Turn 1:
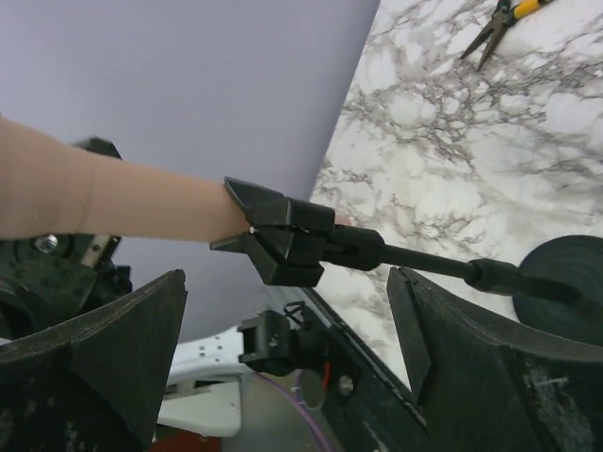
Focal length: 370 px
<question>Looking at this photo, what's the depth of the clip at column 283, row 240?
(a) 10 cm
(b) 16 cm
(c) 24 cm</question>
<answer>(b) 16 cm</answer>
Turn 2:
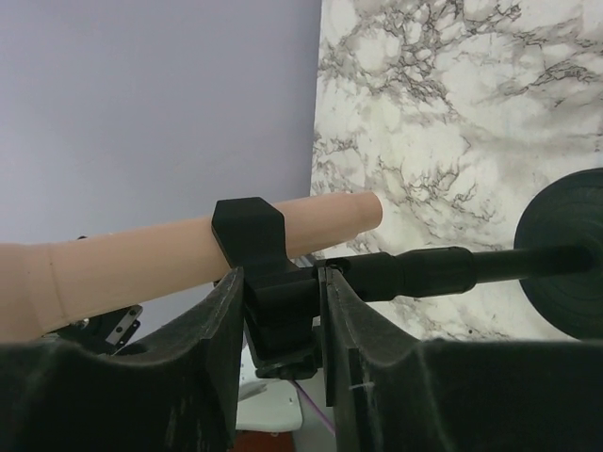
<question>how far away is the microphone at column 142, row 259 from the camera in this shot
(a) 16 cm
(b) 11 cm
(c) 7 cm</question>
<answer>(a) 16 cm</answer>
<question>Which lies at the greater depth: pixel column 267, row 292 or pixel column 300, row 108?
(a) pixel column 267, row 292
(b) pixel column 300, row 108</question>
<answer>(b) pixel column 300, row 108</answer>
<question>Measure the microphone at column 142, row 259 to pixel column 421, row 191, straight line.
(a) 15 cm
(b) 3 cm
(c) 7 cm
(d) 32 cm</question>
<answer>(d) 32 cm</answer>
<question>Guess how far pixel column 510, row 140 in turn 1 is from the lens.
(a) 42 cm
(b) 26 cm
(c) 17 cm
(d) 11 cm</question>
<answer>(a) 42 cm</answer>
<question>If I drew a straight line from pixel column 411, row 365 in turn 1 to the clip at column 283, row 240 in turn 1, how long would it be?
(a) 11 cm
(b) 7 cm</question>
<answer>(b) 7 cm</answer>
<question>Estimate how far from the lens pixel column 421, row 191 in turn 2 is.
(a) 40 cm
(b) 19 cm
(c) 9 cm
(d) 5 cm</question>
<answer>(a) 40 cm</answer>
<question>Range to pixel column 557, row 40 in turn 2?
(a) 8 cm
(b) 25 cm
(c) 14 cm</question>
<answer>(b) 25 cm</answer>
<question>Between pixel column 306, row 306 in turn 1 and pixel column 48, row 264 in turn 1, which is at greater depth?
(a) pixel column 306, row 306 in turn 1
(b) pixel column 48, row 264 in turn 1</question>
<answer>(a) pixel column 306, row 306 in turn 1</answer>
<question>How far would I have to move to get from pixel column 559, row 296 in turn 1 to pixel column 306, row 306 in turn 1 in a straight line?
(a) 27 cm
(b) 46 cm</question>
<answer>(b) 46 cm</answer>
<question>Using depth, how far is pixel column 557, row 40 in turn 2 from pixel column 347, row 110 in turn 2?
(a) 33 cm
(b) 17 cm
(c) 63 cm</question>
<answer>(a) 33 cm</answer>
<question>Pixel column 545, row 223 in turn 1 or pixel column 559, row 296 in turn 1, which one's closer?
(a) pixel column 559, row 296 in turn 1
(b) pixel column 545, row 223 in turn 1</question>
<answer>(a) pixel column 559, row 296 in turn 1</answer>
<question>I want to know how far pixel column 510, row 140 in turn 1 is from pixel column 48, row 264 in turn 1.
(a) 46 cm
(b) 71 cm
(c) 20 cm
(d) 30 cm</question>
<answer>(a) 46 cm</answer>
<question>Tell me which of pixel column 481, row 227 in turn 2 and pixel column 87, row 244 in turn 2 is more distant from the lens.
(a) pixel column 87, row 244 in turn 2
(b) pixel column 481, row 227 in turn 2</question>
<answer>(b) pixel column 481, row 227 in turn 2</answer>
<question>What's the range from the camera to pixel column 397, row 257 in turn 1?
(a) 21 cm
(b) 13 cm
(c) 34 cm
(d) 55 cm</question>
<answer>(a) 21 cm</answer>
